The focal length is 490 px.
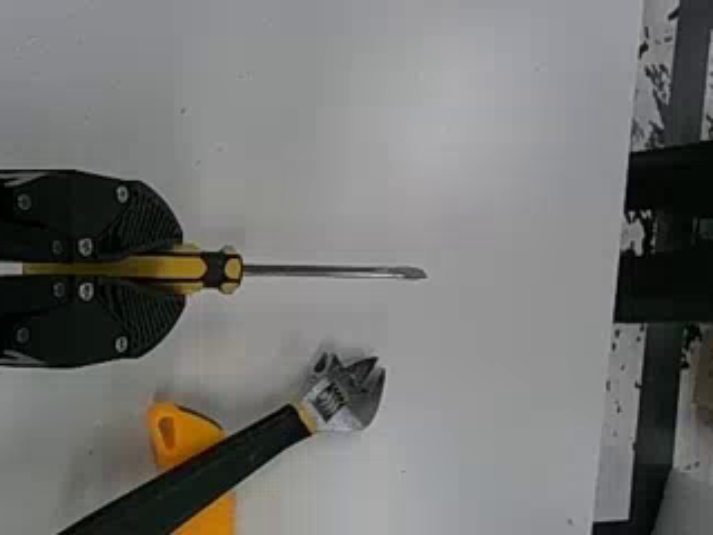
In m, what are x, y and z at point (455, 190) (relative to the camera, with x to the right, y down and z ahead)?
(0.068, -0.053, 0.339)

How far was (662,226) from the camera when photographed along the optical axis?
210.7 cm

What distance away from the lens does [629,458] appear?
1.908m

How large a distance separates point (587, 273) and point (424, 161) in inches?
7.87

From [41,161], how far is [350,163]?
16.0 centimetres

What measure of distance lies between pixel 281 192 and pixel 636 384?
2098mm

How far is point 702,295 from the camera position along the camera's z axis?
890 mm

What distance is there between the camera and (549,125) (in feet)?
1.320

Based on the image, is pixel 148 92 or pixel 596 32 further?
pixel 596 32

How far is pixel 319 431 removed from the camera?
25.1 cm

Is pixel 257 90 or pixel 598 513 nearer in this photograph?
pixel 257 90

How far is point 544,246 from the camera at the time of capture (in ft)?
1.293

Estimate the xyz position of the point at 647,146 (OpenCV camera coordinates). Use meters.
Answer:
(1.199, -0.503, 2.047)

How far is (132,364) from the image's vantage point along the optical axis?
216 millimetres

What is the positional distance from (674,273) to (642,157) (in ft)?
0.820

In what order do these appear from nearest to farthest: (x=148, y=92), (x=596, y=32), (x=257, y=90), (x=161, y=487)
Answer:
(x=161, y=487), (x=148, y=92), (x=257, y=90), (x=596, y=32)

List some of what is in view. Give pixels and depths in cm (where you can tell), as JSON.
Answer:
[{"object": "adjustable wrench", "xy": [221, 469], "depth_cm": 20.6}, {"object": "screwdriver", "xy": [333, 270]}]

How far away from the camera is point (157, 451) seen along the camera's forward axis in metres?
0.207
